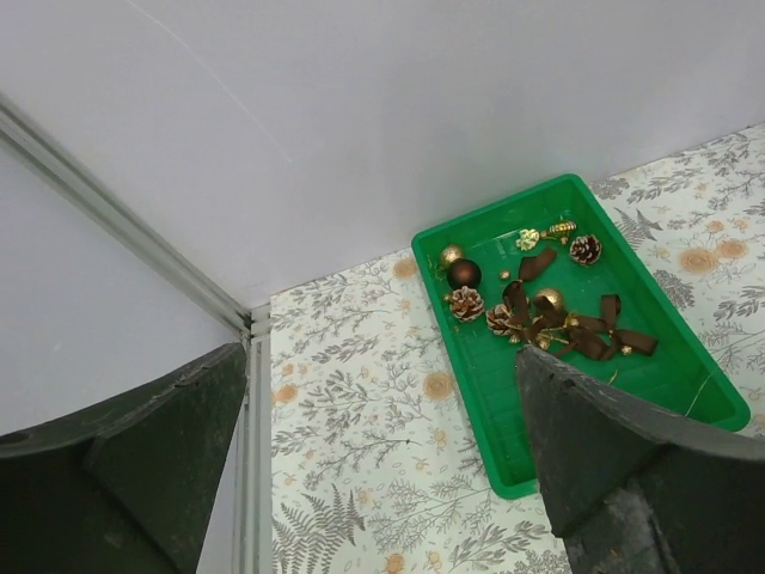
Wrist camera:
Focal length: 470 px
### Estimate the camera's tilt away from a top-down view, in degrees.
39

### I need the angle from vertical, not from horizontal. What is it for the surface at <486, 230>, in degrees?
10

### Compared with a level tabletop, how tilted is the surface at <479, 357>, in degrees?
1

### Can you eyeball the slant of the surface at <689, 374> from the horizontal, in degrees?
80

